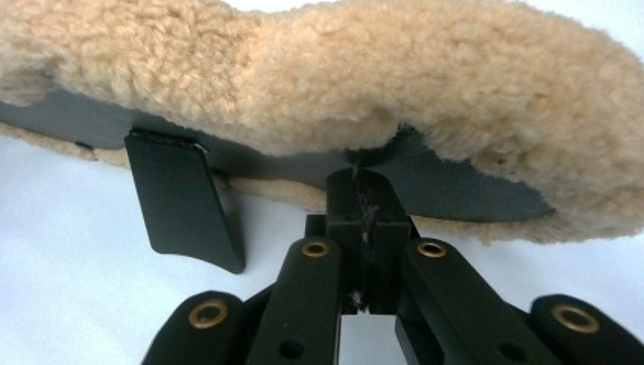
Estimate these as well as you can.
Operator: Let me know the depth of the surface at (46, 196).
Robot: ~7.6 in
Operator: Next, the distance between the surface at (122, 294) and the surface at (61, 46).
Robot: ~5.2 in
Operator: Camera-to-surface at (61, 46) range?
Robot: ~2.7 in
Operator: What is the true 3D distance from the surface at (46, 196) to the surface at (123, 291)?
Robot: ~3.3 in
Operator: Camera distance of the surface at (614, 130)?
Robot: ~2.4 in
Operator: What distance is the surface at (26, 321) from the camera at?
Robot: ~6.2 in
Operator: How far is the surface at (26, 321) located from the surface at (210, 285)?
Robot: ~3.5 in
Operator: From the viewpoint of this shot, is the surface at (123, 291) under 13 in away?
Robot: yes
